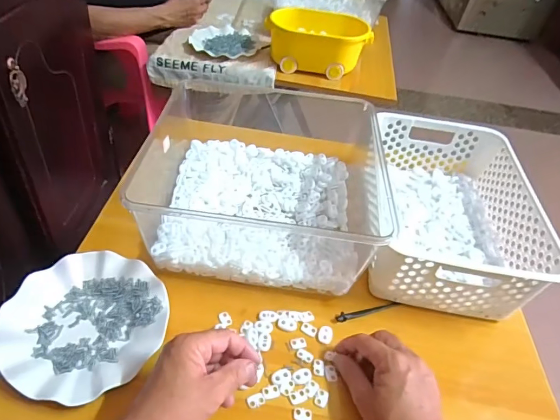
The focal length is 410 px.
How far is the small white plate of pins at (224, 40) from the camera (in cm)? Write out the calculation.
Edges: (188, 38), (268, 45)
Physical span ≈ 21.3 cm
Apparent span = √((268 − 188)² + (45 − 38)²) = 80 px
Depth = focal length × physical span / apparent span = 410 × 21.3 / 80 = 109.2 cm
